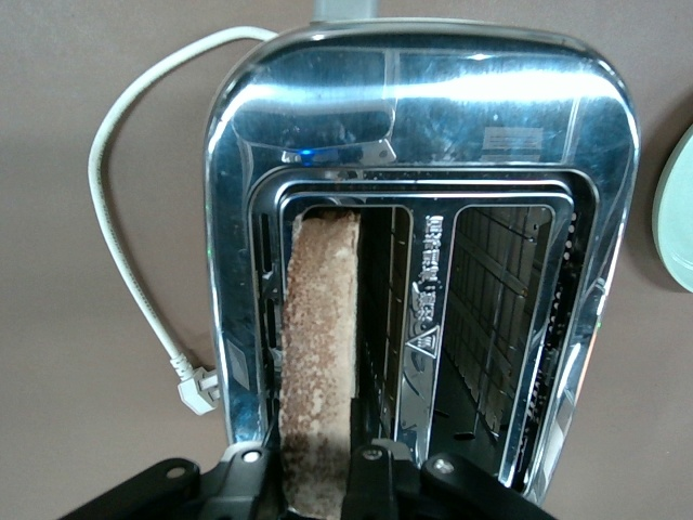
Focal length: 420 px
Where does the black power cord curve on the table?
The cord is white, not black, and it curves to the left of the toaster.
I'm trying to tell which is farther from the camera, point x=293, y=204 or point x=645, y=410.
point x=645, y=410
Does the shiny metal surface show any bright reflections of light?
Yes, bright glare near the top
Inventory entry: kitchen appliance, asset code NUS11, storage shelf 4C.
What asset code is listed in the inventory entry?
NUS11
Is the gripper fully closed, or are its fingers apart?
Partly open, fingers apart around the bread
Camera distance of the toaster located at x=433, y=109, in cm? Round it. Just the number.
13
